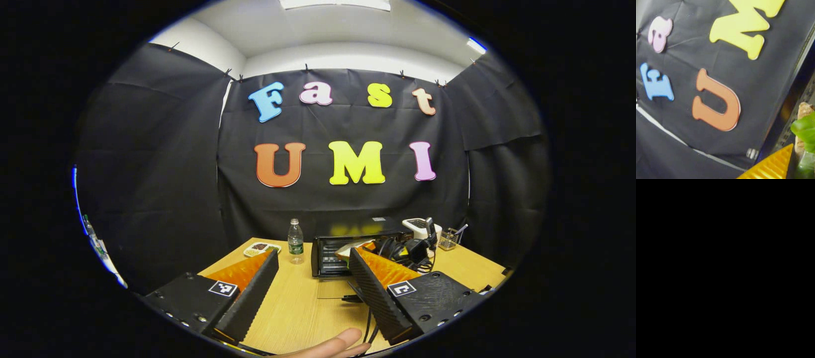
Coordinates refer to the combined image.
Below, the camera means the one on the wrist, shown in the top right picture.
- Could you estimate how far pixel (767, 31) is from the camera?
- 0.549 m.
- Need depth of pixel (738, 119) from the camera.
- 0.738 m.
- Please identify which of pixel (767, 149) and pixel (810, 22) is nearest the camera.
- Pixel (767, 149).
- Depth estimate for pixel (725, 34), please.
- 0.655 m.
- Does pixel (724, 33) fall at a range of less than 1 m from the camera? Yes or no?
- Yes.
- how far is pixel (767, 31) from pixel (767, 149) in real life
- 0.504 m.
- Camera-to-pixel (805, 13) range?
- 0.441 m.
